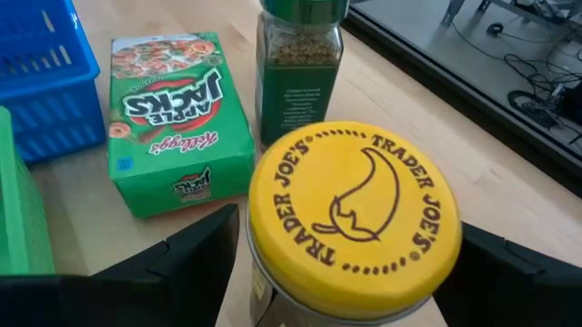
Operator: Given the spot at pixel (492, 167) and the spot at pixel (12, 143), return the one farther from the camera.
Robot: the spot at pixel (492, 167)
Operator: Give me the depth of the spot at pixel (442, 297). No need to be exact.
Robot: approx. 83 mm
Operator: Looking at this photo, is the spot at pixel (520, 225) farther from the camera than the spot at pixel (438, 47)?
Robot: no
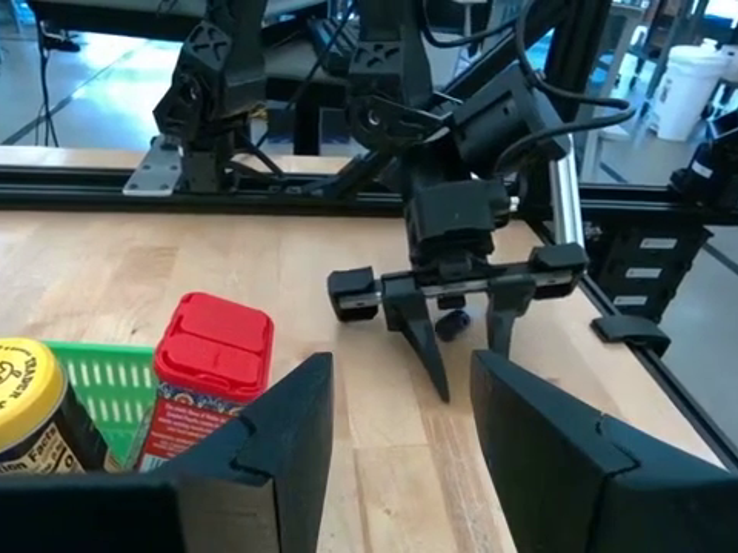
Operator: Given the spot at pixel (405, 512) and the spot at pixel (643, 495), return the one farther from the camera.
Robot: the spot at pixel (405, 512)
Operator: Give me the depth of the spot at pixel (180, 178). No need to be exact.
Robot: approx. 529 mm
Operator: Looking at this photo, is the spot at pixel (664, 57) farther from the camera than the spot at pixel (592, 375)?
Robot: yes
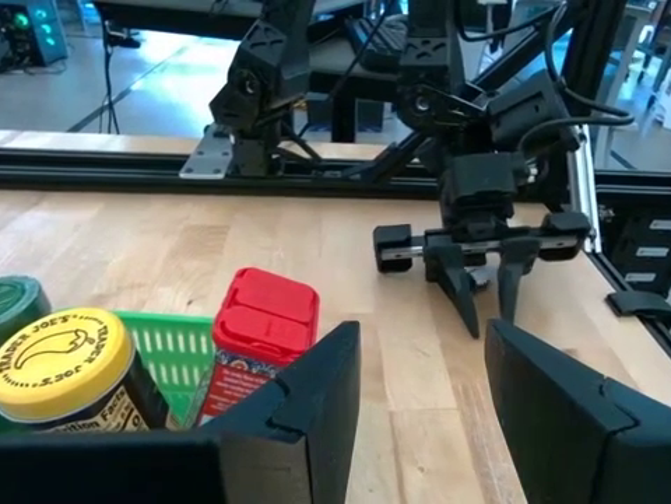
Operator: Given the spot at pixel (559, 322) and the spot at pixel (401, 272), return the one farther from the camera.
Robot: the spot at pixel (401, 272)
Operator: Give me the depth of the spot at pixel (352, 108). No need to be exact.
Robot: approx. 1419 mm
Operator: Looking at this photo, is the spot at pixel (657, 361) farther from the camera than the spot at pixel (154, 102)?
Robot: no
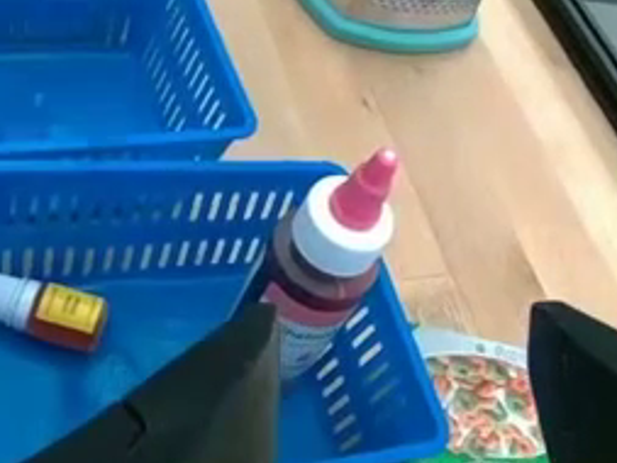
Operator: Given the spot at pixel (96, 225) and the spot at pixel (530, 84), return the one farther from the camera.
Robot: the spot at pixel (530, 84)
Operator: Give me the depth of the spot at pixel (447, 103). No need to be exact.
Robot: approx. 429 mm
Operator: Looking at this photo, is the spot at pixel (67, 259) farther from the camera than the spot at pixel (396, 454)?
Robot: yes
